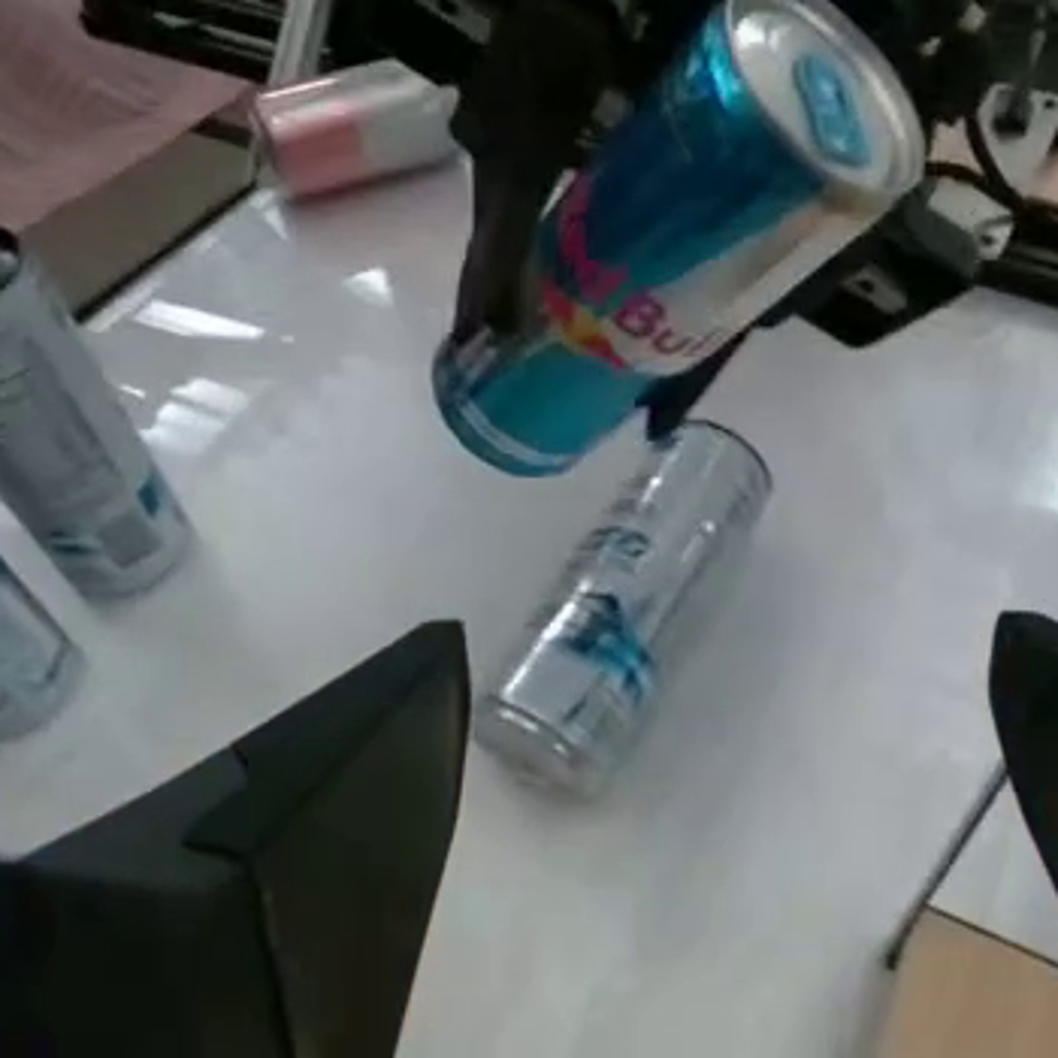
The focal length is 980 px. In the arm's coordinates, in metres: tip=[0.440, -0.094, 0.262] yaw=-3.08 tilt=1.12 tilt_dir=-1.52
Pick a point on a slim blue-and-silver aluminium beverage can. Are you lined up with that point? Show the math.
Slim blue-and-silver aluminium beverage can: at (760, 161)
Spot straight below the gripper: below the picture
Gap right in the picture ≈ 0.014 m
Gap up in the picture ≈ 0.107 m
Picture right, in the arm's axes = (cos(yaw), sin(yaw)) = (cos(-3.08), sin(-3.08)) = (-0.998, -0.062)
Picture up, in the arm's axes = (-sin(yaw), cos(yaw)) = (0.062, -0.998)
Move = gap right * picture right + gap up * picture up = 0.014 * (-0.998, -0.062) + 0.107 * (0.062, -0.998) = (-0.007, -0.108) m
New position = tip + move = (0.440, -0.094) + (-0.007, -0.108) = (0.433, -0.202) m
Length of the move = sqrt((-0.007)^2 + (-0.108)^2) = 0.108 m
Lined up (within 0.02 m)? 0.108 >= 0.02, so no
